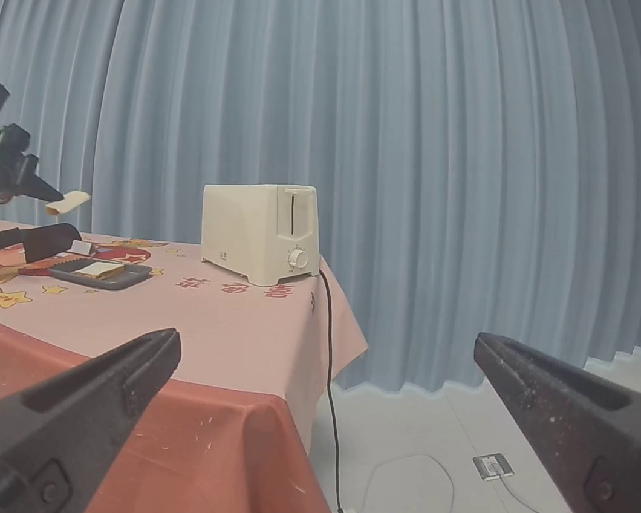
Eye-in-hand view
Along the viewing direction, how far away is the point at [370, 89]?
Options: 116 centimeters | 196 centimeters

116 centimeters

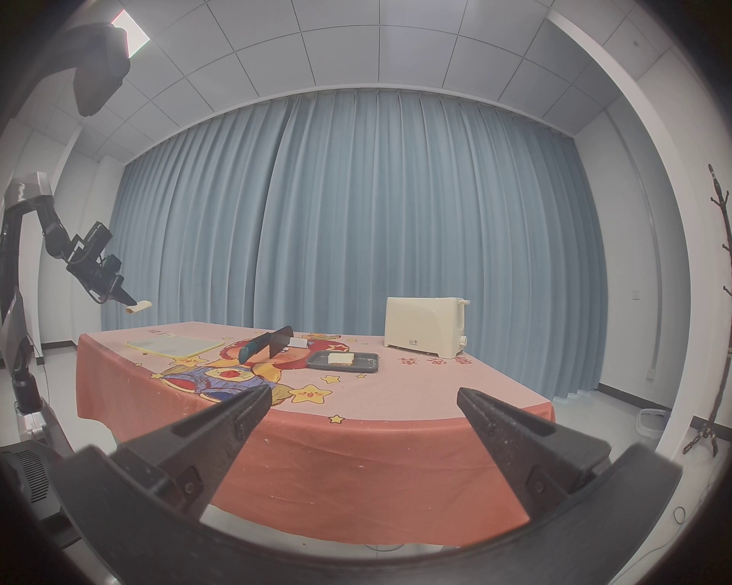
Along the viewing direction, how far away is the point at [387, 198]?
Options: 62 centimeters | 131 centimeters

131 centimeters

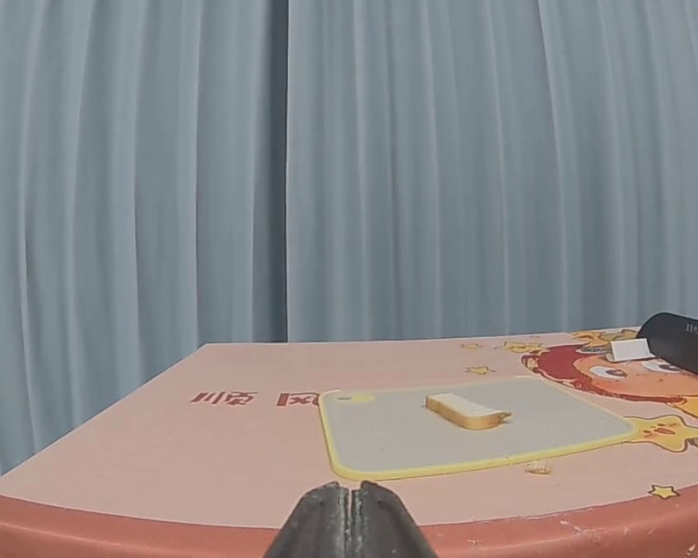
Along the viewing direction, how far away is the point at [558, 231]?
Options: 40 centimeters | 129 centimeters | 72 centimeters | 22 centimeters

129 centimeters

